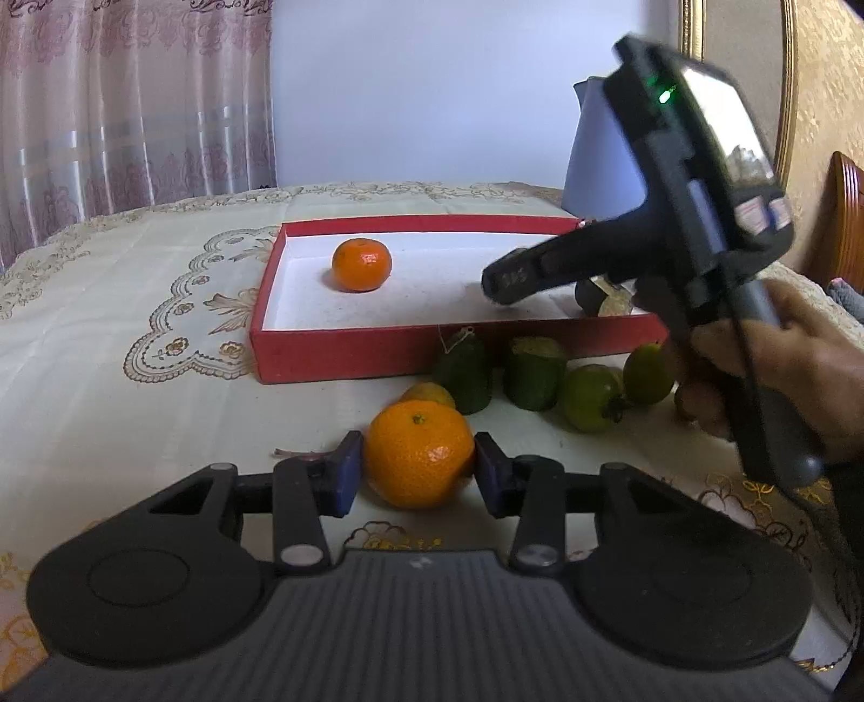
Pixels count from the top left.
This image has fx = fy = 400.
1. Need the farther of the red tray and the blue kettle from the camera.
the blue kettle
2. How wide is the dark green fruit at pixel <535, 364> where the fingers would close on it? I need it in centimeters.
3.1 centimetres
